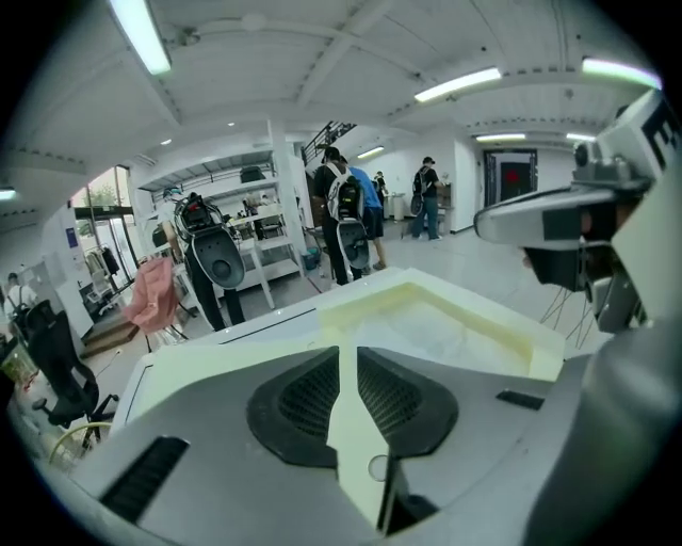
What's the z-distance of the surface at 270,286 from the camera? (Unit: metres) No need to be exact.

Its depth is about 2.3 m.

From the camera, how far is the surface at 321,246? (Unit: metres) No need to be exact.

Around 2.6 m.

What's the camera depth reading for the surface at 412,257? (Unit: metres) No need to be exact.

2.7 m.

